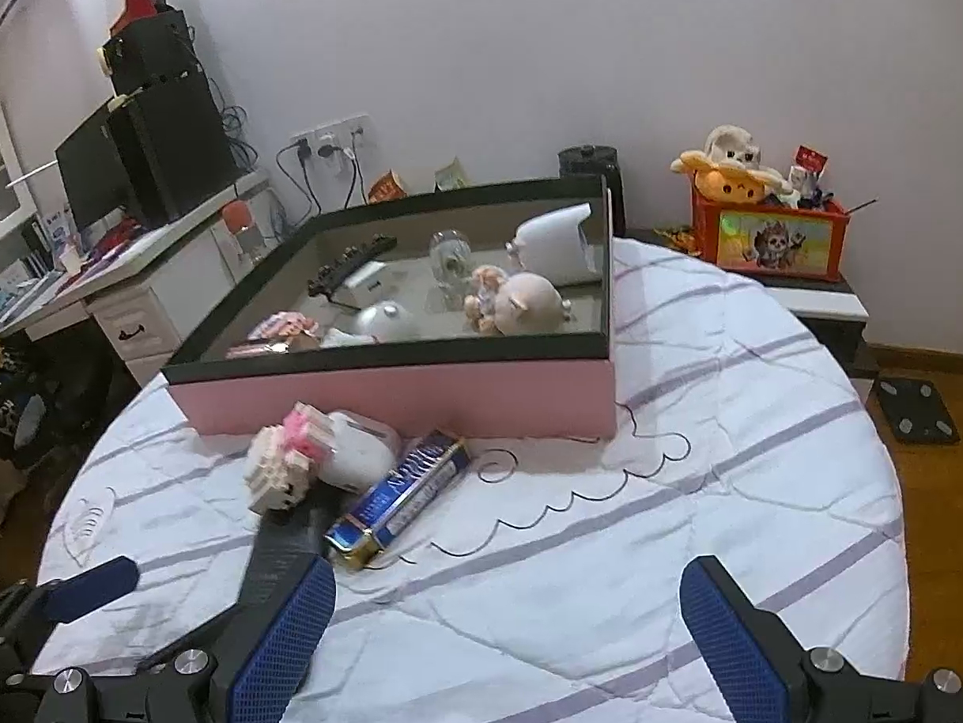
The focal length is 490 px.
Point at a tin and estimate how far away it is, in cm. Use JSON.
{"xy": [403, 499], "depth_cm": 21.6}
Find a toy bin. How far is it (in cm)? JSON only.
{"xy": [771, 238], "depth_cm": 83.1}
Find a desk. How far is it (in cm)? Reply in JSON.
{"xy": [142, 262], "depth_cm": 81.4}
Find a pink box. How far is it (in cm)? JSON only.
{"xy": [395, 396], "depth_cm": 24.0}
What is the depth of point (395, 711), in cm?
15.6
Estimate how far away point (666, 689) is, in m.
0.146
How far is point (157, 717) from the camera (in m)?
0.053
